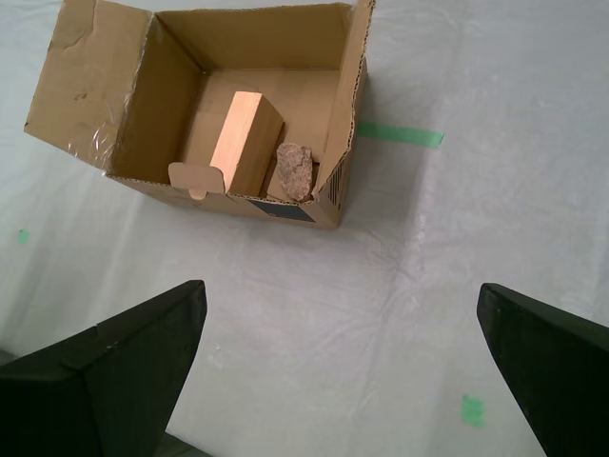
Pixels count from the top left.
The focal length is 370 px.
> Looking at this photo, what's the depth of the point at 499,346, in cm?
9.7 cm
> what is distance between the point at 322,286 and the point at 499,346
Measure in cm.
30.4 cm
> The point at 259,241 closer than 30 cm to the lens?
nope
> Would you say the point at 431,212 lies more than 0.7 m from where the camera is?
nope
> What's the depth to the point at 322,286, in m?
0.397 m
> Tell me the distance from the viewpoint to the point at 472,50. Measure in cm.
41.3 cm
